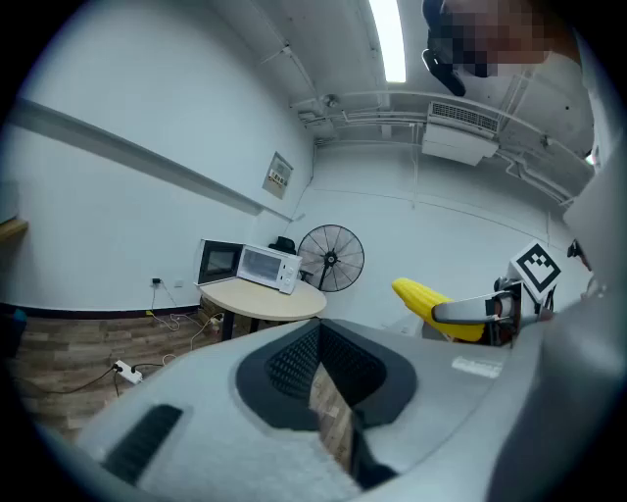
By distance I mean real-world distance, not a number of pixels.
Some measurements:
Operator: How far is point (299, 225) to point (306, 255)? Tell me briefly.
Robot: The estimated distance from point (306, 255) to point (299, 225) is 3 feet.
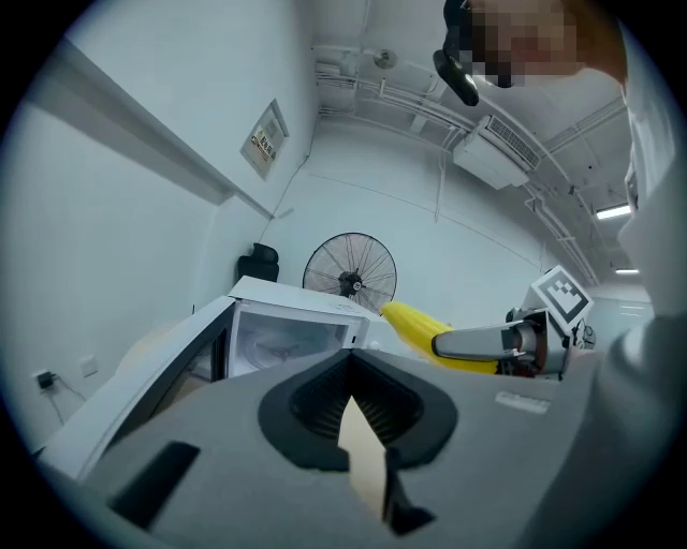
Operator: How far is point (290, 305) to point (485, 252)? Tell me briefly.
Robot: The estimated distance from point (485, 252) to point (290, 305) is 8 feet.
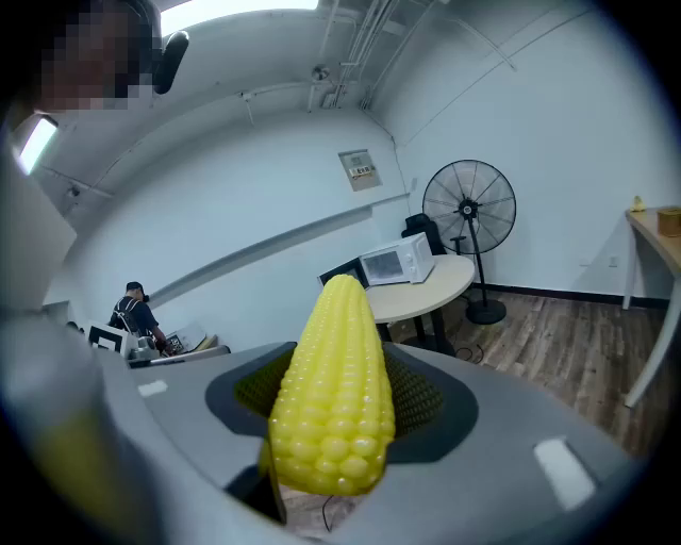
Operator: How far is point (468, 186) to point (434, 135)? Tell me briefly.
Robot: The estimated distance from point (434, 135) to point (468, 186) is 3 feet.
